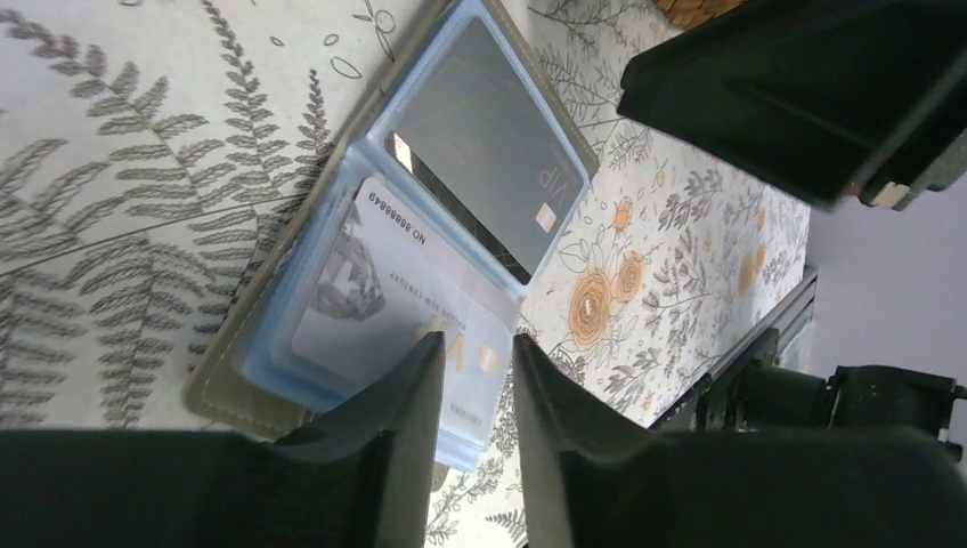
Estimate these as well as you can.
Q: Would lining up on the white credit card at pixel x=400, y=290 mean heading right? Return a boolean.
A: false
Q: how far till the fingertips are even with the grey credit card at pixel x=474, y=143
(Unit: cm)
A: The grey credit card at pixel x=474, y=143 is 6 cm ahead.
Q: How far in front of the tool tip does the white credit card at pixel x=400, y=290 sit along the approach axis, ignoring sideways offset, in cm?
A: 1 cm or so.
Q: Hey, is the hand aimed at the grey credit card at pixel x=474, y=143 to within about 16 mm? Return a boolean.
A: false
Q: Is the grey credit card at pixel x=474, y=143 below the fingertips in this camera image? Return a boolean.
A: False.
